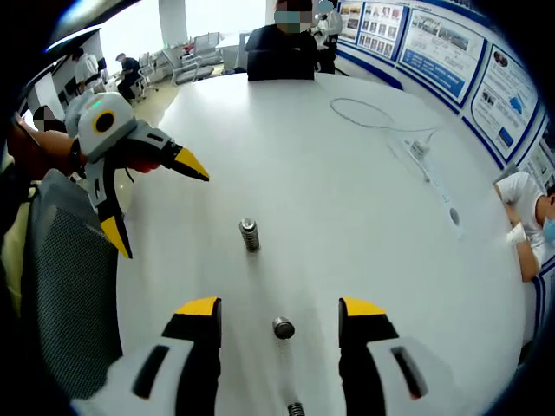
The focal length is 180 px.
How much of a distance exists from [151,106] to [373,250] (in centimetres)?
310.3

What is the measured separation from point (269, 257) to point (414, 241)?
21.1cm

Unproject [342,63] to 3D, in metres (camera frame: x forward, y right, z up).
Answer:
(2.557, 1.233, 2.975)

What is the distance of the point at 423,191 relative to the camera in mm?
269

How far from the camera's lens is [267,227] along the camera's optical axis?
0.219m

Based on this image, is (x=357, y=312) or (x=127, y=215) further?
(x=127, y=215)

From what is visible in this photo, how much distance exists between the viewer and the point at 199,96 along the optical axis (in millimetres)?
411

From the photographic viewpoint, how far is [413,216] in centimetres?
23.9

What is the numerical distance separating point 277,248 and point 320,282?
0.063 meters

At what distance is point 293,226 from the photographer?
221 mm

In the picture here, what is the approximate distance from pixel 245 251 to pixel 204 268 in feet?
0.172

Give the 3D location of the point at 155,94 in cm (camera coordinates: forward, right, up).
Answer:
(210.5, -216.7, 206.2)

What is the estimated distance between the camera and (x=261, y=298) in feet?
0.579

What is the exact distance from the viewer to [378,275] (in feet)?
0.632

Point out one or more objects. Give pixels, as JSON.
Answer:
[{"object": "mesh chair", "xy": [61, 295]}]

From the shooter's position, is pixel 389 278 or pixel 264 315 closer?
pixel 264 315

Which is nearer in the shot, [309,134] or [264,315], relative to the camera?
[264,315]

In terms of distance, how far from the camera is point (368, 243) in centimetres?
21.4
